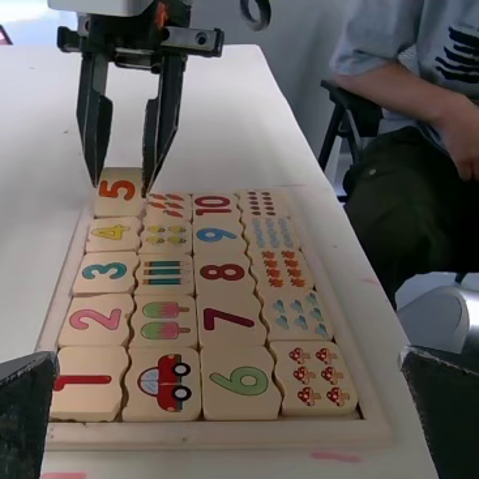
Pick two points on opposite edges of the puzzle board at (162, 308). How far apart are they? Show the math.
Real size ≈ 13.0 cm
Edge pixels: (49, 309), (338, 307)
Size in pixels = √((338 − 49)² + (309 − 307)²) = 289 px
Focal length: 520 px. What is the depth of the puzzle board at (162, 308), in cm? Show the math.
Distance from the camera = focal length × real size ÷ size in pixels = 520 × 13.0 ÷ 289 = 23.4 cm
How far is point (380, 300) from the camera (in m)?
0.245
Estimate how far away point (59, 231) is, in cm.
29.2
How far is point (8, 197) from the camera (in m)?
0.326
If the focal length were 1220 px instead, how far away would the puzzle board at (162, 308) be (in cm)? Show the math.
Distance from the camera = focal length × real size ÷ size in pixels = 1220 × 13.0 ÷ 289 = 54.9 cm
